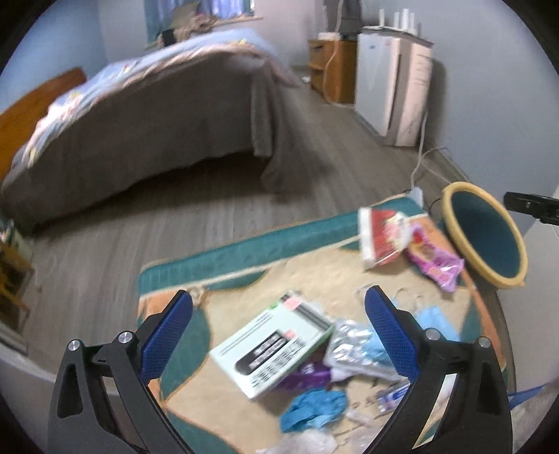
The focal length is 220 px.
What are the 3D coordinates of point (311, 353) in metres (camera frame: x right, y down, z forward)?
(0.035, 0.133, 0.205)

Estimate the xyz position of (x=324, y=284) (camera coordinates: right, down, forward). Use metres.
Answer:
(0.060, 0.072, 0.278)

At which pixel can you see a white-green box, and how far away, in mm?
(273, 349), 193 mm

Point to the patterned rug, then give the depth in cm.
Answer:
(245, 251), 30.7 cm

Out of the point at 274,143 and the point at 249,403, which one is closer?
the point at 249,403

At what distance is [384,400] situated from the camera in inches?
6.49

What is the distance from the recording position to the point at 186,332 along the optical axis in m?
0.243

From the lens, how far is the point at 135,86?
0.452 meters

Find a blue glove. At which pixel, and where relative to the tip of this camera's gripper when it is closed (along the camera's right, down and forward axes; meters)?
[314, 407], offset (0.036, 0.145, 0.031)

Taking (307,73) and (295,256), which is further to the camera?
(307,73)

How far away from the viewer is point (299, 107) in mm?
1295

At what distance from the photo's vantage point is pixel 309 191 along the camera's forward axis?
73.7cm

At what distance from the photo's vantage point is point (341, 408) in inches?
6.30

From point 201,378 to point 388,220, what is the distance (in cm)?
33.5

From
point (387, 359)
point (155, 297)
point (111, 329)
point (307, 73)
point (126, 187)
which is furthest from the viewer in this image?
point (307, 73)

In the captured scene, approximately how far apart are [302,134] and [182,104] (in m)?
0.648

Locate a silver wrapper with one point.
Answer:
(353, 346)

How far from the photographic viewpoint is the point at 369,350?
190 mm

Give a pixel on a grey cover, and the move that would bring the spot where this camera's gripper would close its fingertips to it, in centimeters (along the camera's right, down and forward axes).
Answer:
(147, 119), offset (-43.0, -39.6, 40.1)

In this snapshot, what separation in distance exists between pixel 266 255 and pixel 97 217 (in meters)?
0.964

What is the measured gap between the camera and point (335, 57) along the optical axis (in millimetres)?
1042

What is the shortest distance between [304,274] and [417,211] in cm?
24.2
